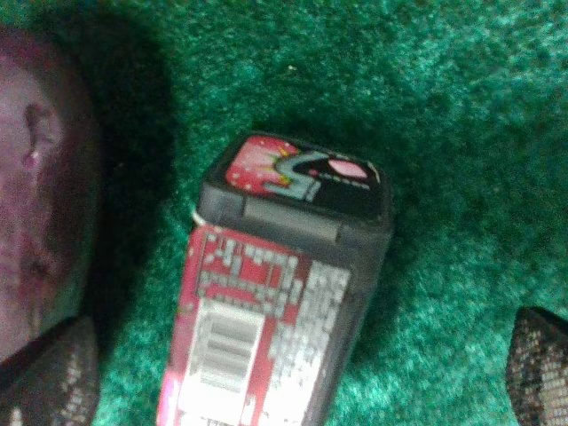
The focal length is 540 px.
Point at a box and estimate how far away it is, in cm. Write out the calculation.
Pixel: (284, 294)
Opposite edges: (183, 274), (367, 308)
Span in pixels = √((367 - 183)² + (308 - 274)²) = 187 px
Actual span ≈ 4.0 cm
Depth = focal length × actual span / span in pixels = 540 × 4.0 / 187 = 11.6 cm
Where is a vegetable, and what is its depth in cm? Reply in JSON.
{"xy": [35, 204], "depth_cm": 11.7}
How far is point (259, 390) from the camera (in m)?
0.125
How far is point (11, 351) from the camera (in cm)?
13.3
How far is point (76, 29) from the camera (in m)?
0.138
